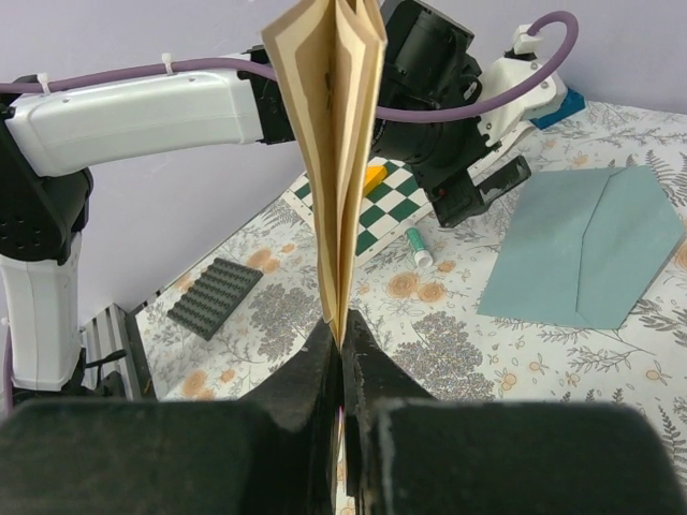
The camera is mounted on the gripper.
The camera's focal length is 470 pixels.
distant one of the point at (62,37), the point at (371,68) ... The point at (62,37)
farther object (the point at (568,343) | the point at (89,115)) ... The point at (568,343)
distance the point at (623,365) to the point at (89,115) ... 0.459 meters
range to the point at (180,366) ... 0.645 meters
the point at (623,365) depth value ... 0.374 meters
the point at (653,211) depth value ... 0.460 meters
